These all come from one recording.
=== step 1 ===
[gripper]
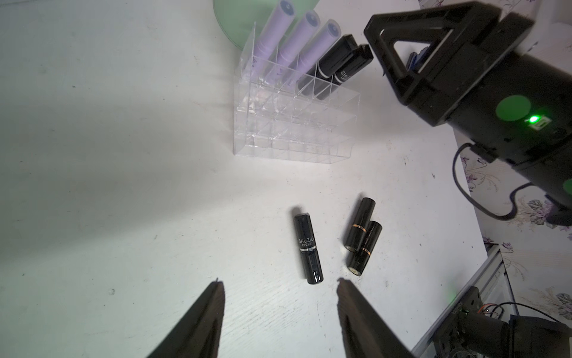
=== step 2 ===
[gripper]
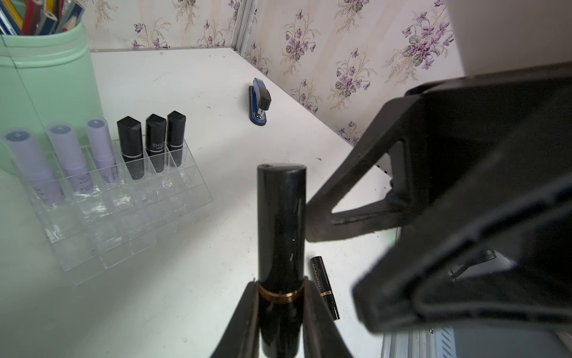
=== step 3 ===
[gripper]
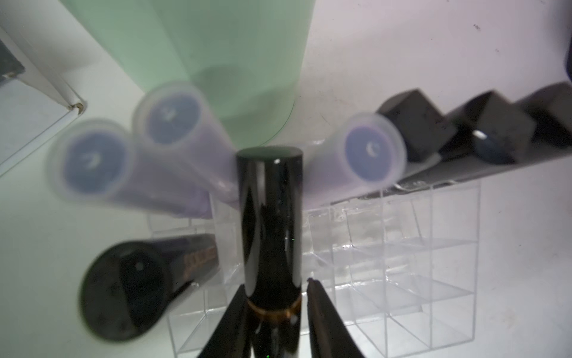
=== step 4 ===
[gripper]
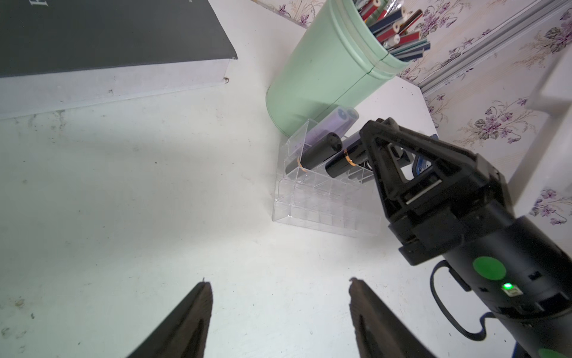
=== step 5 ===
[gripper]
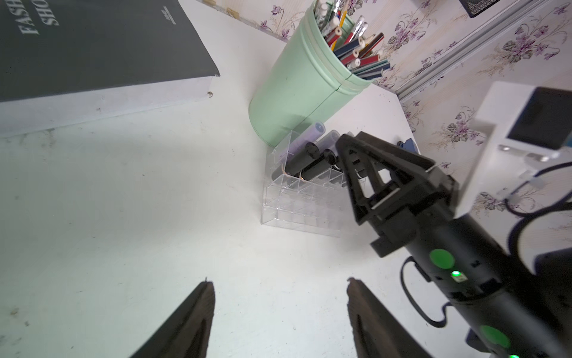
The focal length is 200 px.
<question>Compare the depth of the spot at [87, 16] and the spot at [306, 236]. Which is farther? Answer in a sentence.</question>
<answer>Of the spot at [87, 16] and the spot at [306, 236], the one farther from the camera is the spot at [306, 236].</answer>
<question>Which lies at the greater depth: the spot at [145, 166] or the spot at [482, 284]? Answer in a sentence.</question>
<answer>Ranking the spot at [145, 166] and the spot at [482, 284] by depth, the farther comes out as the spot at [145, 166].</answer>
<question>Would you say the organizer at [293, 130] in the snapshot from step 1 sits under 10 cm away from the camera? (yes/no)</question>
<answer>No</answer>
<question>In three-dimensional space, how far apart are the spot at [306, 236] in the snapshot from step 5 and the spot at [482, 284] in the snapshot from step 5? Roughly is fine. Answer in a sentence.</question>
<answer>The 3D distance between the spot at [306, 236] in the snapshot from step 5 and the spot at [482, 284] in the snapshot from step 5 comes to 19 cm.</answer>
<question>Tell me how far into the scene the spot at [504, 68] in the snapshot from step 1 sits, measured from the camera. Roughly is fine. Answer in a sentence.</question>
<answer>The photo places the spot at [504, 68] in the snapshot from step 1 at a depth of 13 cm.</answer>
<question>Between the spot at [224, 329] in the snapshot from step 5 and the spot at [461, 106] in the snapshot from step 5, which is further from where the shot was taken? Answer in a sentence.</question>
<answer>Looking at the spot at [461, 106] in the snapshot from step 5 and the spot at [224, 329] in the snapshot from step 5, the one further back is the spot at [461, 106] in the snapshot from step 5.</answer>
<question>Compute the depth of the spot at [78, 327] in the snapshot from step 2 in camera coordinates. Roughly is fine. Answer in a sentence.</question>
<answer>Relative to the camera, the spot at [78, 327] in the snapshot from step 2 sits at a depth of 18 cm.</answer>
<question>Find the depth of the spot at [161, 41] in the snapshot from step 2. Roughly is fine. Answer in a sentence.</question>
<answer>Measured from the camera, the spot at [161, 41] in the snapshot from step 2 is 53 cm away.</answer>
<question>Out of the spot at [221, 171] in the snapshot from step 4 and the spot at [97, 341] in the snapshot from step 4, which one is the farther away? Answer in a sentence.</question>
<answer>Of the spot at [221, 171] in the snapshot from step 4 and the spot at [97, 341] in the snapshot from step 4, the one farther from the camera is the spot at [221, 171] in the snapshot from step 4.</answer>
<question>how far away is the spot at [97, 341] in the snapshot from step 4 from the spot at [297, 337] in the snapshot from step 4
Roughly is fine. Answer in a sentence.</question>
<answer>The segment joining the spot at [297, 337] in the snapshot from step 4 and the spot at [97, 341] in the snapshot from step 4 has a length of 17 cm.</answer>
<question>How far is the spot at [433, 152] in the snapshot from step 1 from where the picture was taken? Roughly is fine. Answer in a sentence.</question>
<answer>Relative to the camera, the spot at [433, 152] in the snapshot from step 1 sits at a depth of 46 cm.</answer>
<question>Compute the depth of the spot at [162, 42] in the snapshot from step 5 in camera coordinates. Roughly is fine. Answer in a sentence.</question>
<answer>The spot at [162, 42] in the snapshot from step 5 has a depth from the camera of 23 cm.</answer>
